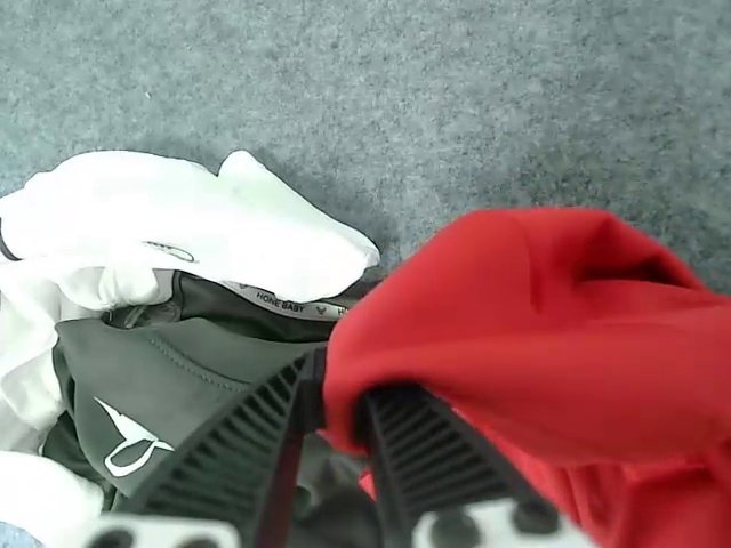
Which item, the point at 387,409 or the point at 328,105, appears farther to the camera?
the point at 328,105

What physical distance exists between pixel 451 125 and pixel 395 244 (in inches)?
2.58

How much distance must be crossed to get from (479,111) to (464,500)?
21.1 centimetres

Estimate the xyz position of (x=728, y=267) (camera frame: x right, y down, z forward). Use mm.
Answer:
(153, -3, 217)

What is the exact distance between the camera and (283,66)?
288 millimetres

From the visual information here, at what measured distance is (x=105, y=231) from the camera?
19.7 centimetres

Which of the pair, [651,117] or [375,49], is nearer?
[651,117]

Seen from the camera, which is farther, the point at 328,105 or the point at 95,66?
the point at 95,66

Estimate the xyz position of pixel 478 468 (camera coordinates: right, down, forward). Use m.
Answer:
(0.020, 0.033, 0.089)

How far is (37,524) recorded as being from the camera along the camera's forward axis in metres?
0.254

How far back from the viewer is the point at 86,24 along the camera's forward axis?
1.088ft

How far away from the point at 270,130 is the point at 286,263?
0.344 ft

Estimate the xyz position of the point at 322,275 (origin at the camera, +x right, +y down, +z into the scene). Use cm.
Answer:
(-1.7, 0.0, 21.8)

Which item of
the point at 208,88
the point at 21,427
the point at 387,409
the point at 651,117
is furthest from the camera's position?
the point at 208,88

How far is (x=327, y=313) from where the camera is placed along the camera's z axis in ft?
0.787

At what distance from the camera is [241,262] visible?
0.697 feet

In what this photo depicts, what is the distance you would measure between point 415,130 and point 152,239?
0.450 ft

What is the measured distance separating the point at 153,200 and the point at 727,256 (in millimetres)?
237

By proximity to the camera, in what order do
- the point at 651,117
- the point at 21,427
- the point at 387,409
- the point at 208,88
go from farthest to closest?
the point at 208,88 → the point at 21,427 → the point at 651,117 → the point at 387,409

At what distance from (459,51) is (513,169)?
0.067 m

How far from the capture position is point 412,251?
0.841 feet

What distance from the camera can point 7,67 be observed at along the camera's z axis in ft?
1.140

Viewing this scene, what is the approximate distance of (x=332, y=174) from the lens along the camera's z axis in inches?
10.71
